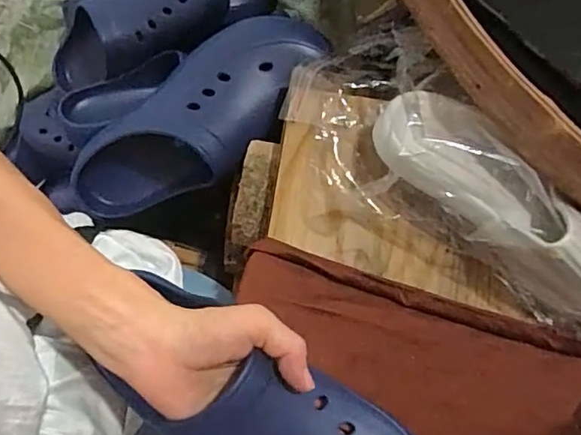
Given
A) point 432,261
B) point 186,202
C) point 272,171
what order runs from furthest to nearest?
point 186,202 > point 272,171 > point 432,261

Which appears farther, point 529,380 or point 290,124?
point 290,124

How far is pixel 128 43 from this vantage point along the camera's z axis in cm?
63.0

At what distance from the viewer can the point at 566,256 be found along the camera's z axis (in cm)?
38.1

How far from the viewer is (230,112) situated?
539 millimetres

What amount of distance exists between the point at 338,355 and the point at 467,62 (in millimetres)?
239

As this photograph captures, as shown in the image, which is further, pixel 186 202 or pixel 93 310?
pixel 186 202

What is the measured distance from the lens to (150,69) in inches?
24.90

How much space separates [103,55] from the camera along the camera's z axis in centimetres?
65.1

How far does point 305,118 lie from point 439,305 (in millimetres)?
193

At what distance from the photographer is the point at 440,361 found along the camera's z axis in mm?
430

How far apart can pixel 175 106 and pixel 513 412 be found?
0.400 meters

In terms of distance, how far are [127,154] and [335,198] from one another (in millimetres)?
265

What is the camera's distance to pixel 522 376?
435mm

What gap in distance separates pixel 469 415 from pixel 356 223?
16.9cm

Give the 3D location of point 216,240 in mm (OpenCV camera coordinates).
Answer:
(-97, 30, 716)

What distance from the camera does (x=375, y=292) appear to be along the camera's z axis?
1.451 ft

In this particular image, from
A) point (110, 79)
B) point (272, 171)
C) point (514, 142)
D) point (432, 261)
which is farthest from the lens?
point (110, 79)

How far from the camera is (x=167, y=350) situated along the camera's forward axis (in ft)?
1.048

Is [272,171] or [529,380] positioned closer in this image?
[529,380]

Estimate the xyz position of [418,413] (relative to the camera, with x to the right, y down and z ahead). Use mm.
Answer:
(95, 146, 415)

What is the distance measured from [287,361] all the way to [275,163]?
231 millimetres

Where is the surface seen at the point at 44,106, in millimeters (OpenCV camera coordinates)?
(-369, -167, 814)
